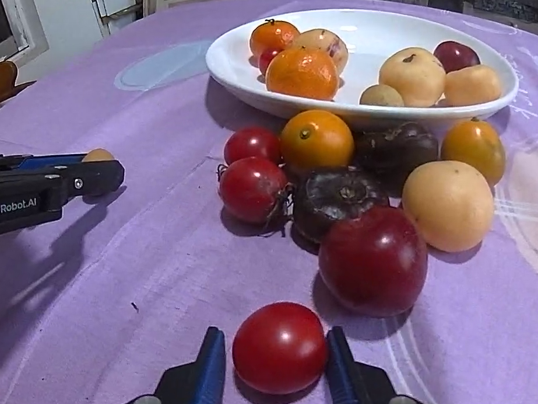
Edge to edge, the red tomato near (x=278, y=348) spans 31 millimetres.
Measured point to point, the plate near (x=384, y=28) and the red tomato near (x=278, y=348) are 363 millimetres apart.
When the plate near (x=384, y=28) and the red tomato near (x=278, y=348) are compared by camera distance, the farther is the plate.
